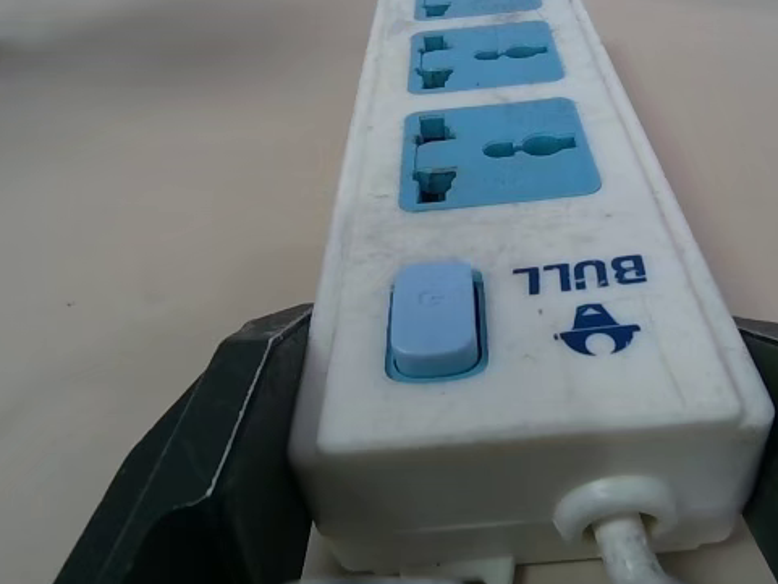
- Say how far the small white plastic charger block seen at x=617, y=398 is from the blue switch seen at x=432, y=329. A rough figure will do.
- 1 in
- The blue switch less wide than 1 in? Yes or no?
- yes
